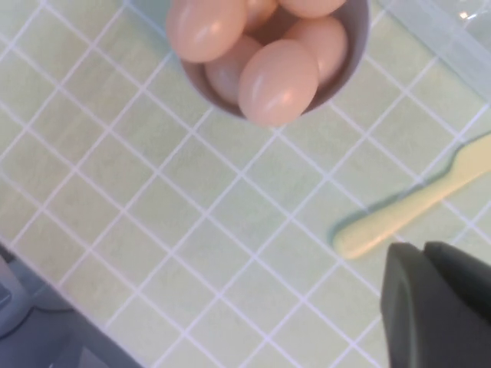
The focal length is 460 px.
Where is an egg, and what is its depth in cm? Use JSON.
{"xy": [203, 28], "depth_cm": 25.6}
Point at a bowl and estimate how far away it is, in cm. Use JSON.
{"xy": [354, 14], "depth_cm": 28.5}
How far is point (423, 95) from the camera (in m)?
0.32
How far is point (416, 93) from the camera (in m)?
0.32
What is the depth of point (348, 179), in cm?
32.8
